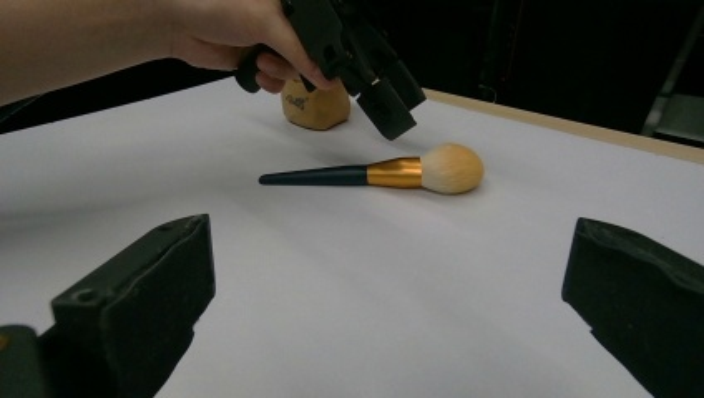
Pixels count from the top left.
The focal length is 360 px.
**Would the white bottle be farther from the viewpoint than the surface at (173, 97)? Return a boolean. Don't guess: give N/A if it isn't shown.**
N/A

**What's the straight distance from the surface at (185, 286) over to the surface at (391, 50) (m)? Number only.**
0.263

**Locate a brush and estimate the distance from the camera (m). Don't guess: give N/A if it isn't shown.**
(374, 174), 0.312 m

